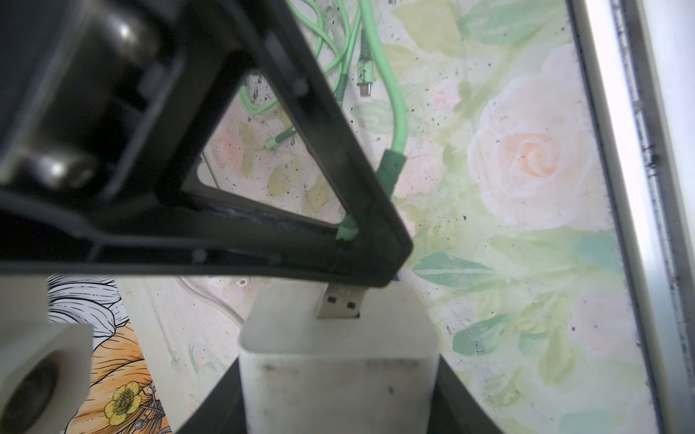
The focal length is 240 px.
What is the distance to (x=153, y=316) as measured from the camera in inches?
17.69

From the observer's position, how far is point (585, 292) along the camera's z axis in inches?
5.96

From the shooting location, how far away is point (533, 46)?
0.455ft

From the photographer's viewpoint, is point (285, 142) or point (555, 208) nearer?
point (555, 208)

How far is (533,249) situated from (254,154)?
247mm

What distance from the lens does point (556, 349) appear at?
165 millimetres

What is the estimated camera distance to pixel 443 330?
0.648 ft

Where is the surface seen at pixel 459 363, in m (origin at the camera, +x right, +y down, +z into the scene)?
(0.097, 0.116, 0.197)

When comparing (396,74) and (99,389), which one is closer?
(396,74)

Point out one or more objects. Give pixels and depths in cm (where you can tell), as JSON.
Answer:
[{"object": "white charger cube", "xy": [338, 353], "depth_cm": 6.7}, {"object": "green cable plug", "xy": [391, 169]}]

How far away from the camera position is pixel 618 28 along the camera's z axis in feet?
0.41

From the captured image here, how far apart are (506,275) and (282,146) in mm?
208

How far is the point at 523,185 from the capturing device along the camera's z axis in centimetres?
15.4

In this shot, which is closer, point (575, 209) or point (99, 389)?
point (575, 209)

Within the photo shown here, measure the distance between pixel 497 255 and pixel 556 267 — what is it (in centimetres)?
3.3

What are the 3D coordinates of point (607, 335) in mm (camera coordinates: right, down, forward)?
(166, 73, 151)

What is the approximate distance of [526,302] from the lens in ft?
0.55

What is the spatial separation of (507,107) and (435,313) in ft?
0.48
